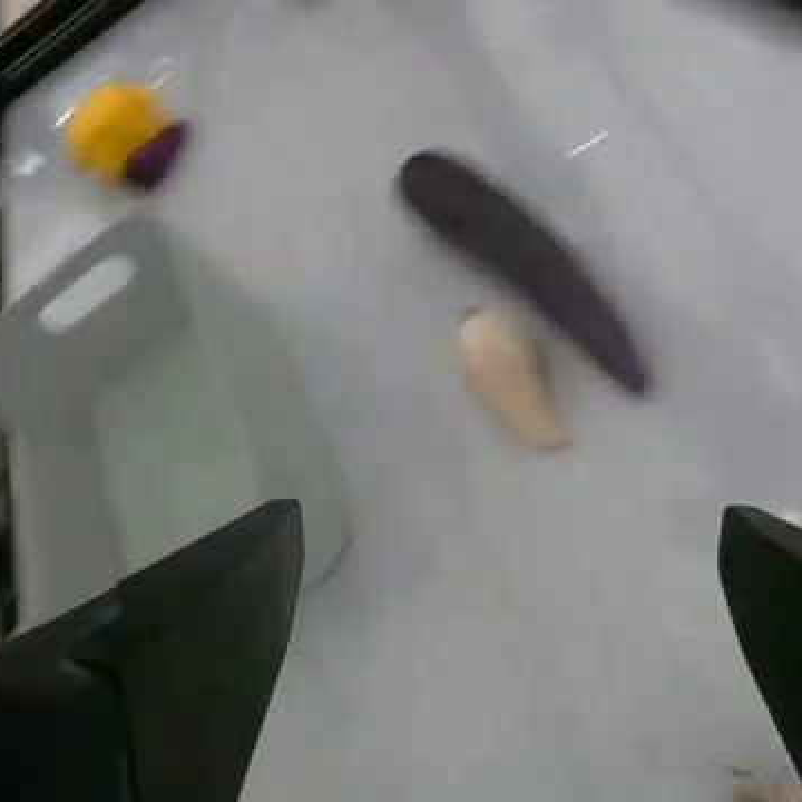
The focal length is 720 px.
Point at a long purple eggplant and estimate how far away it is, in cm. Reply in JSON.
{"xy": [455, 199], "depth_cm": 33.5}
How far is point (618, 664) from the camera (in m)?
0.275
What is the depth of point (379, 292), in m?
0.384
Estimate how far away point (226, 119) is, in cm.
49.1
